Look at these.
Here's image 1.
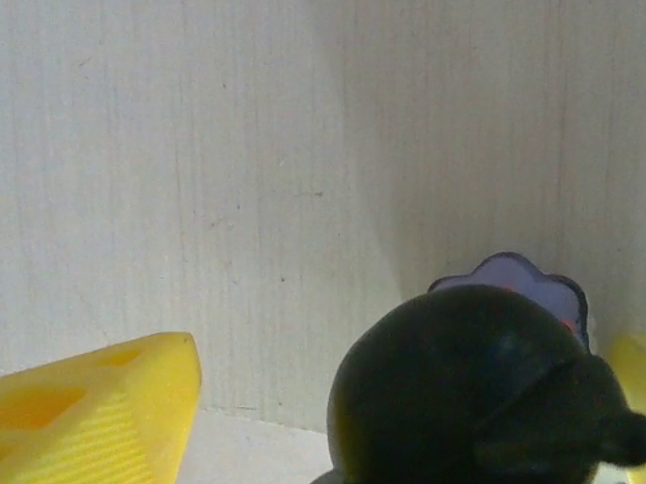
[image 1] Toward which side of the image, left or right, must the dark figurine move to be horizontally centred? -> left
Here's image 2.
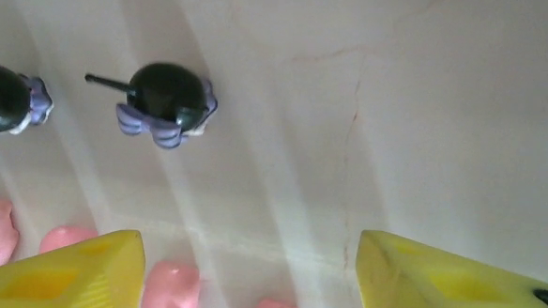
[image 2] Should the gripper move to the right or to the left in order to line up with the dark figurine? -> left
